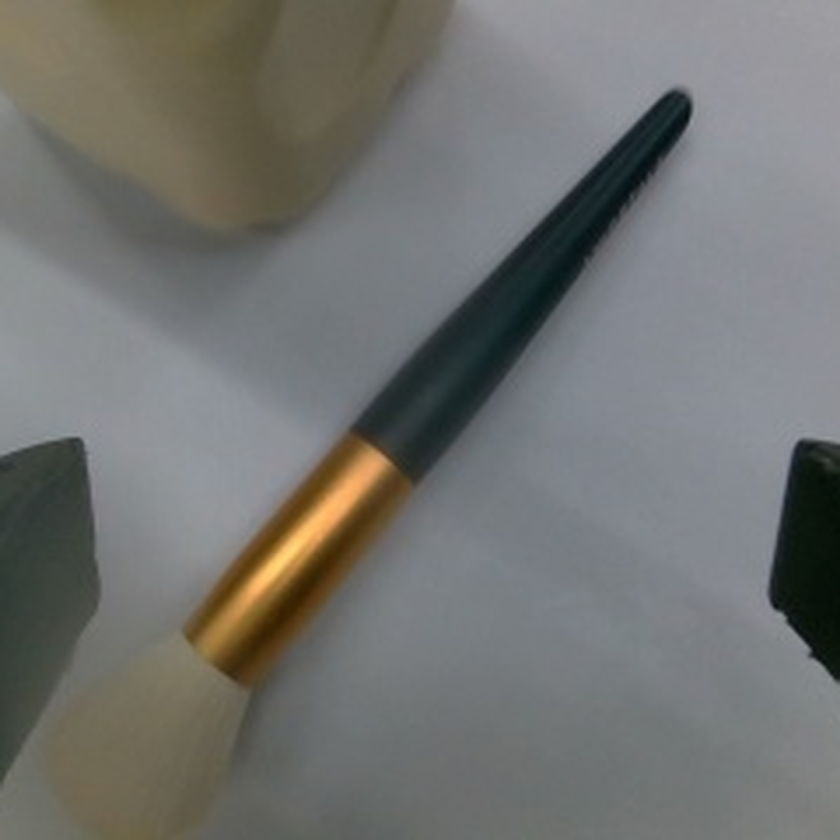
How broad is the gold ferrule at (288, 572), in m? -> about 0.017 metres
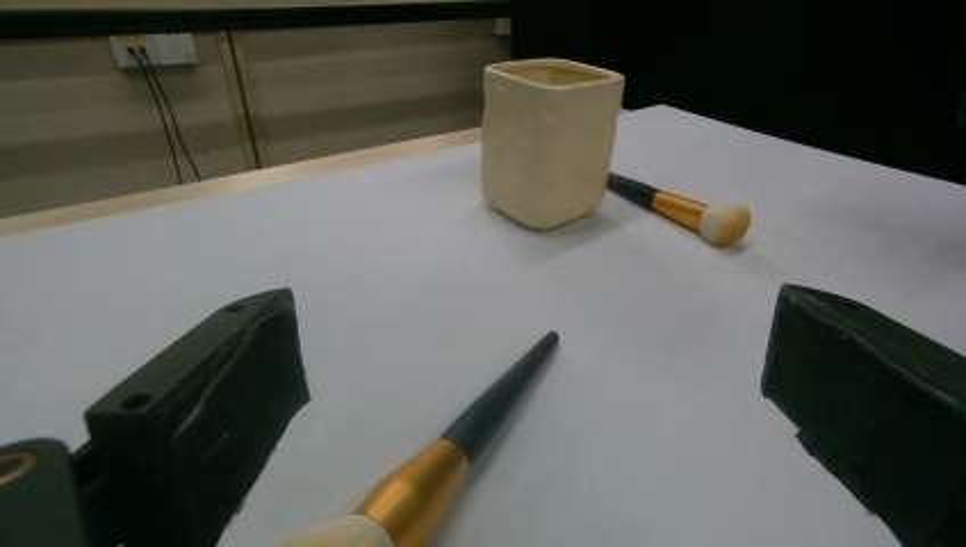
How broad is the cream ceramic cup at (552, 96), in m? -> about 0.097 metres
